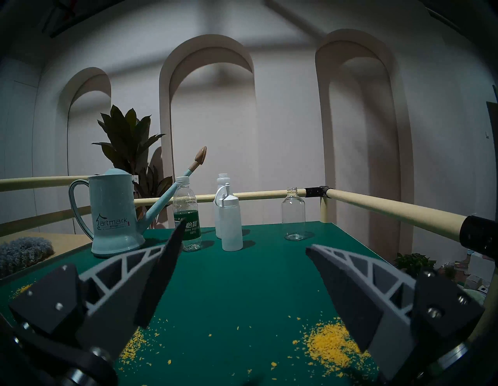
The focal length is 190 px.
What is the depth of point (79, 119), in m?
1.739
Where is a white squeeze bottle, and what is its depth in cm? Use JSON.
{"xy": [230, 223], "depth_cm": 44.1}
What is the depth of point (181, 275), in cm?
34.1
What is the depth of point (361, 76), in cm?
154.9
